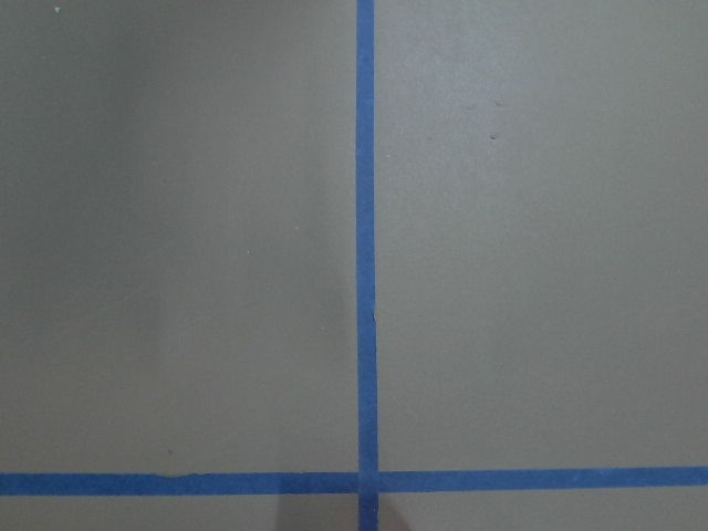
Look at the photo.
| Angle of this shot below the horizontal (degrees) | 78 |
